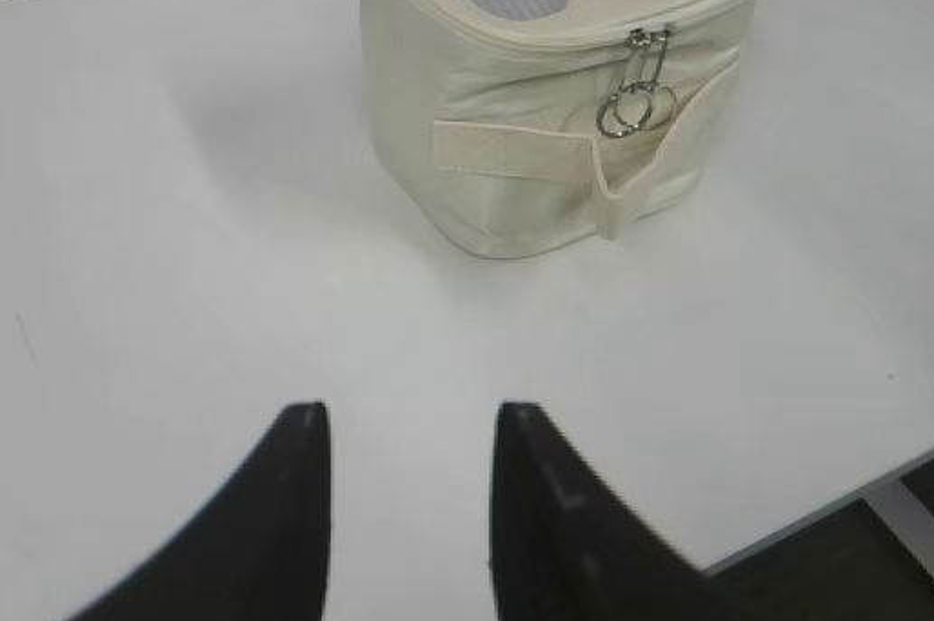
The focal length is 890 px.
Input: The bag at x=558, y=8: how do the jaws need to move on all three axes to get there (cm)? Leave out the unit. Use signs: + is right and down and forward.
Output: [6.8, -2.3, 29.8]
